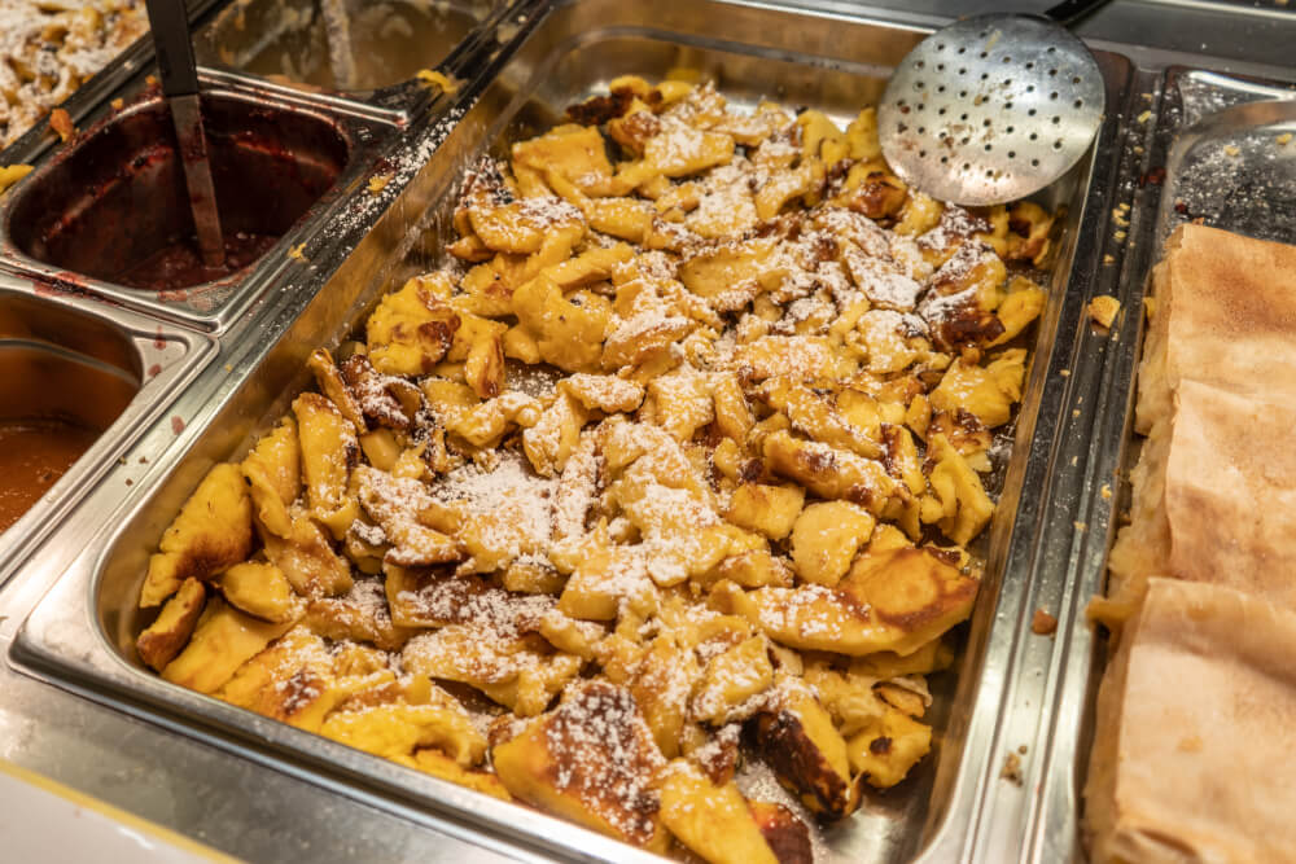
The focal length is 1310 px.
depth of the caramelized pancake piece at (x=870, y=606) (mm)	477
